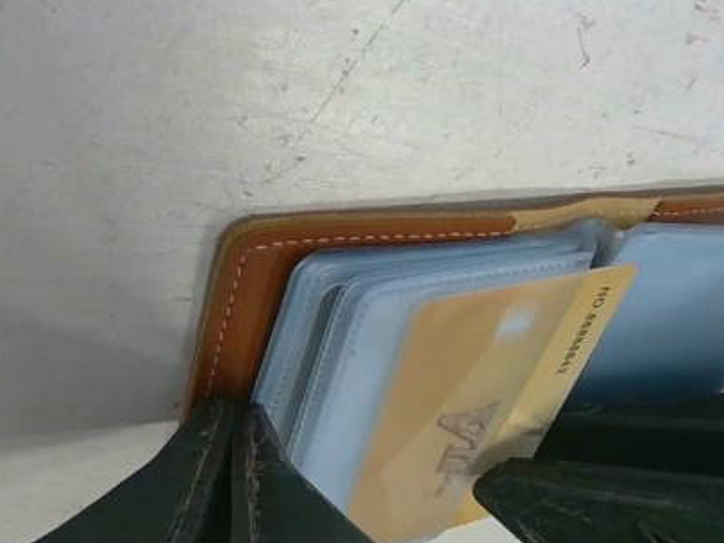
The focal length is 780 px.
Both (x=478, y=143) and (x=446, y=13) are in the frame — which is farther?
(x=478, y=143)

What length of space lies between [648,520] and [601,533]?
11mm

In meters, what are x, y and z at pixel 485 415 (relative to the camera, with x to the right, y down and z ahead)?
(0.027, 0.032, 0.176)

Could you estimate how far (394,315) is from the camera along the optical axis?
5.44 inches

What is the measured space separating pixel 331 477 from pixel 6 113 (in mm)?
101

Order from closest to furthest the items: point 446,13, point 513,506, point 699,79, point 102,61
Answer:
point 102,61 → point 446,13 → point 699,79 → point 513,506

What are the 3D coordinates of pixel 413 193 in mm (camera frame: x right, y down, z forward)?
(9, -13, 141)

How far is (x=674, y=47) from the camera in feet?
0.501

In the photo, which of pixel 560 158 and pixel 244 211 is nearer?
pixel 244 211

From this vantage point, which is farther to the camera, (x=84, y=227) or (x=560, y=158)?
(x=560, y=158)

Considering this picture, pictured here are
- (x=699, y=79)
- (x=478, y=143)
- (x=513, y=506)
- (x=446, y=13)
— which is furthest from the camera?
(x=513, y=506)

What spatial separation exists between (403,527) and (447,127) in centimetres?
10.5

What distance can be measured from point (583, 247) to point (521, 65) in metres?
0.043

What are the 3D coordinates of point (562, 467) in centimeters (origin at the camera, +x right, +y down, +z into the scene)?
(4.7, 4.6, 18.7)

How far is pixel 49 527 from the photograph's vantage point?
0.481 feet

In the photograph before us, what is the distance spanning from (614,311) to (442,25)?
0.082m

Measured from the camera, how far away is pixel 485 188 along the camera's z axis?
15.0cm

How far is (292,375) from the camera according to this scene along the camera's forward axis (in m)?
0.140

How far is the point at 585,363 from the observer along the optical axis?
18.9cm

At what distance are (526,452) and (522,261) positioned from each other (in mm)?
67

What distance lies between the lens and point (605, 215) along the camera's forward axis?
0.558ft

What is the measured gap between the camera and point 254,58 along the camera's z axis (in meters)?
0.107

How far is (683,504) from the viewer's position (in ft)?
0.566
